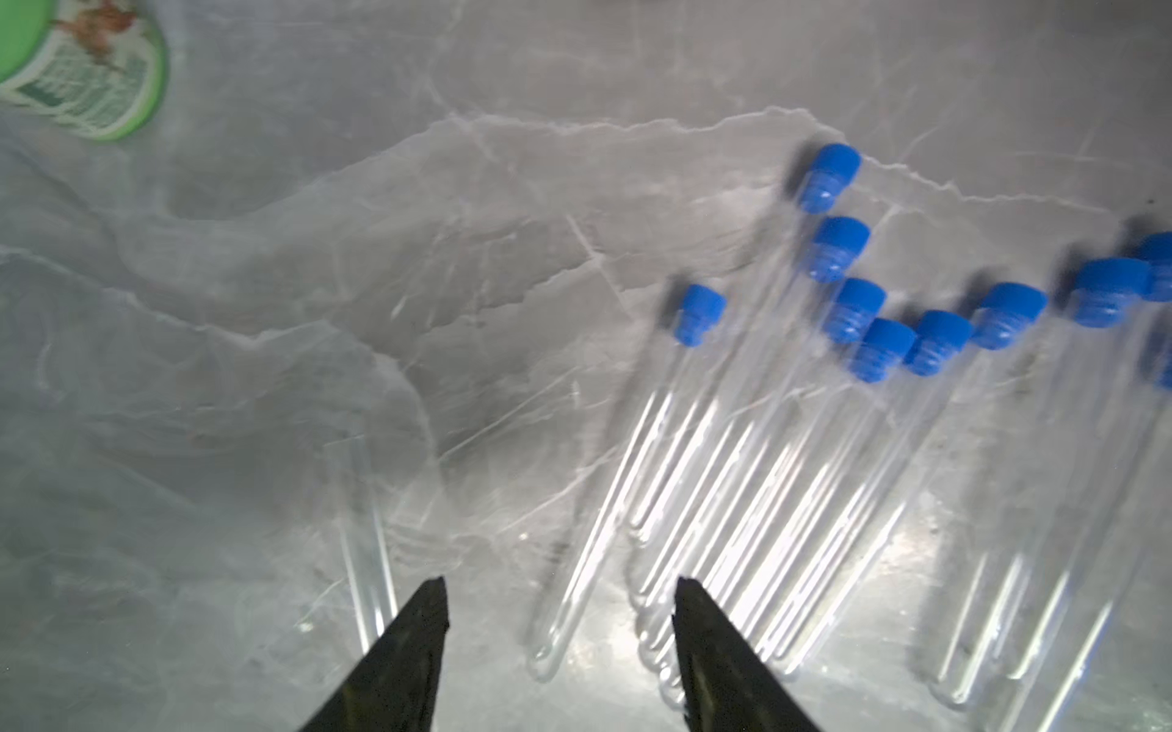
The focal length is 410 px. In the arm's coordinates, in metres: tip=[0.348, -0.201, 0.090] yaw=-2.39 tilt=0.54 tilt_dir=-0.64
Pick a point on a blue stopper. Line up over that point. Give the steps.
Blue stopper: pixel (836, 163)
Going straight down, the gripper lands at: (592, 510)
Gap right in the image ≈ 0.091 m
Gap up in the image ≈ 0.123 m
Image right, in the arm's axes = (cos(yaw), sin(yaw)) = (cos(-2.39), sin(-2.39)) = (-0.731, -0.683)
Image up, in the arm's axes = (-sin(yaw), cos(yaw)) = (0.683, -0.731)
Move = gap right × image right + gap up × image up = 0.091 × (-0.731, -0.683) + 0.123 × (0.683, -0.731) = (0.017, -0.152) m
Goal = tip + move = (0.348, -0.201) + (0.017, -0.152) = (0.365, -0.353) m
Distance to move = √(0.017² + (-0.152)²) = 0.153 m
Lined up before moving (within 0.02 m)? 0.153 ≥ 0.02, so no
